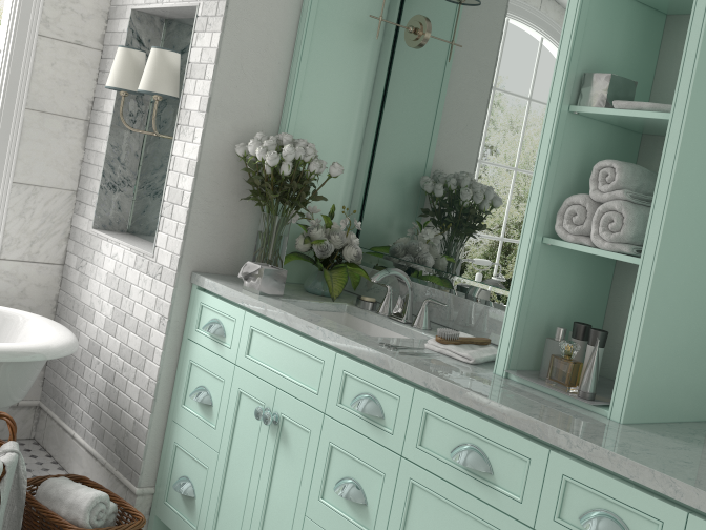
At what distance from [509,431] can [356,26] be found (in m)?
2.25

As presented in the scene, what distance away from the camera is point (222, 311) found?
147 inches

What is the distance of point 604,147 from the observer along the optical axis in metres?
2.98

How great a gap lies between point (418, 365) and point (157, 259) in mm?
1622

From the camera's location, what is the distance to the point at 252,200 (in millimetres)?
3892

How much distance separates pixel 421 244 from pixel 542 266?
1.04m

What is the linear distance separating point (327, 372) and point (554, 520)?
1.02 metres

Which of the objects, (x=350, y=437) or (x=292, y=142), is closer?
(x=350, y=437)

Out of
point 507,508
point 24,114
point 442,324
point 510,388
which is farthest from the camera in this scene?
point 24,114

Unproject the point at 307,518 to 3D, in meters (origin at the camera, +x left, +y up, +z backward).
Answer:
(0.15, -0.85, -3.16)

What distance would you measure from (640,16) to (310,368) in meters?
1.61

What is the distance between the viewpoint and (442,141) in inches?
152

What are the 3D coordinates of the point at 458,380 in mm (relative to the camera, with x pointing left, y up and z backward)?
(-309, -336, -2732)

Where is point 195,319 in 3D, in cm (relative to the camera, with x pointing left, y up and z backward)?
(65, -22, -388)

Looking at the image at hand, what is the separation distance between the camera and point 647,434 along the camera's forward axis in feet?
8.14

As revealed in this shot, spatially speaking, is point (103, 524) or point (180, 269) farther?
point (180, 269)

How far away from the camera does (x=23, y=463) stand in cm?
339

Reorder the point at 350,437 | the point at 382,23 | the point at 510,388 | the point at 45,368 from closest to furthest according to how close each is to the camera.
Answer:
the point at 510,388, the point at 350,437, the point at 382,23, the point at 45,368

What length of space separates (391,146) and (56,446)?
2.25 meters

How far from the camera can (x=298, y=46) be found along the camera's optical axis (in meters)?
3.98

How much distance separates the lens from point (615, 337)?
3111mm

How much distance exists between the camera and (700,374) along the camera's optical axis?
9.00 feet
